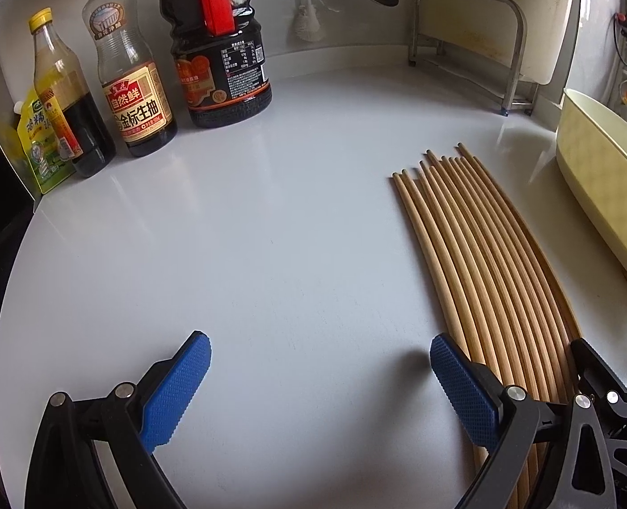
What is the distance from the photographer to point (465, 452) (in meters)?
0.083

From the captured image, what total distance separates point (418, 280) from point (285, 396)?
0.088 m

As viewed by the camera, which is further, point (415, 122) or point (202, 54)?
point (415, 122)

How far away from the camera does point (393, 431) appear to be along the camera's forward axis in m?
0.095

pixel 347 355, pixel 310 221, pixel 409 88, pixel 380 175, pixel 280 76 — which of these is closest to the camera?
pixel 347 355

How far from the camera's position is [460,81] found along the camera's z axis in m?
0.305

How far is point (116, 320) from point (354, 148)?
220 millimetres

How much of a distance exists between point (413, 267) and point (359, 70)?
0.372 m

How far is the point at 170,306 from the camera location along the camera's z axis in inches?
5.54

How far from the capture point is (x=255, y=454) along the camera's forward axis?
0.093 metres

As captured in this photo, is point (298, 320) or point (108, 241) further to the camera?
point (108, 241)

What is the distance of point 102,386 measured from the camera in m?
0.110

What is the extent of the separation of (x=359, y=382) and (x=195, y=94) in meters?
0.296

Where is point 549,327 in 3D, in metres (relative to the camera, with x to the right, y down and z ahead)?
(0.133, 0.041, 0.107)

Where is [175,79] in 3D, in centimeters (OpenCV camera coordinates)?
(-19.5, -24.5, 29.0)

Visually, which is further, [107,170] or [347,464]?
[107,170]

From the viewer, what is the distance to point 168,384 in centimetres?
7.4

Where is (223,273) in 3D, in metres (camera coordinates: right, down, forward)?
(-0.052, 0.011, 0.151)

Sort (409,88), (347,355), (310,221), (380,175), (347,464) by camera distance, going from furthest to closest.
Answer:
(409,88)
(380,175)
(310,221)
(347,355)
(347,464)

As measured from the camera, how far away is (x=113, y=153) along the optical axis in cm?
27.4

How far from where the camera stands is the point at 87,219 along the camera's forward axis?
0.668 feet

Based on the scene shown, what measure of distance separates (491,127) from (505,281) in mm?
217

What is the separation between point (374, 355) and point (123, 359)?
0.453ft
